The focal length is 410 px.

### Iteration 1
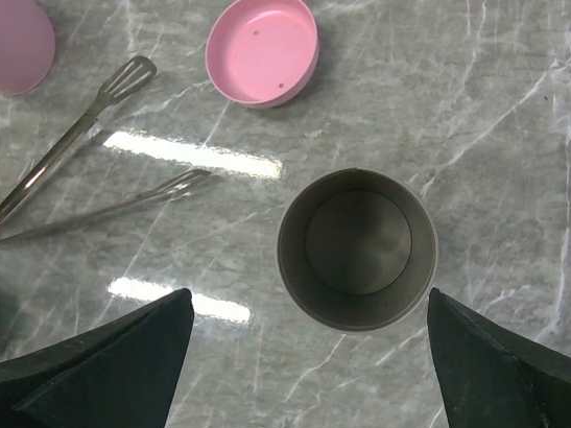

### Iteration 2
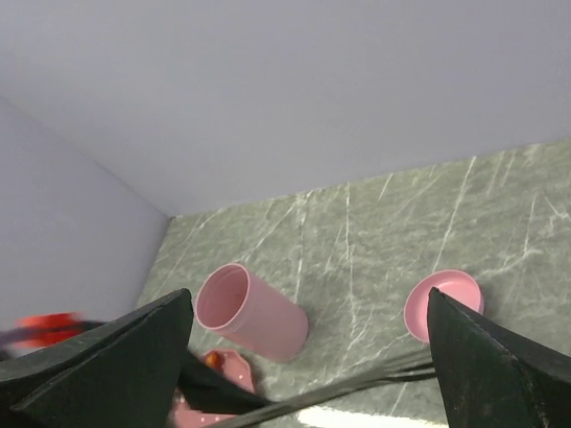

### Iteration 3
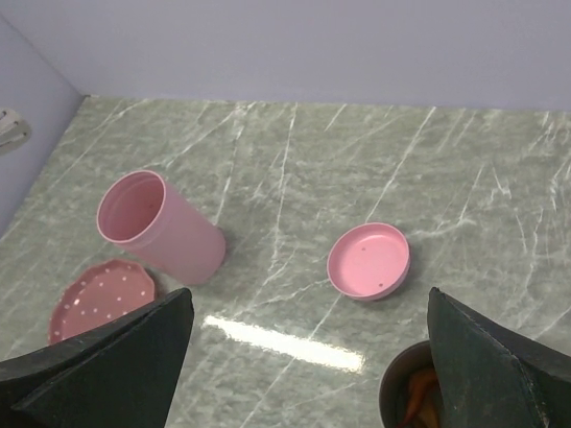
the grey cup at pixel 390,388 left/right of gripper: Right.
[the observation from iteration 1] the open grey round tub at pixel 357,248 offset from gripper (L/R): Right: 3.9 cm.
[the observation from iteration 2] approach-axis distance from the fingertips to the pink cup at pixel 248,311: 22.0 cm.
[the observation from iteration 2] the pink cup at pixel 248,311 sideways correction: Left: 9.9 cm.
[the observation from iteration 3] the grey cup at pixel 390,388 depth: 37.2 cm.
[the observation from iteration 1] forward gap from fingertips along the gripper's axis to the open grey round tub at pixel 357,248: 17.9 cm.
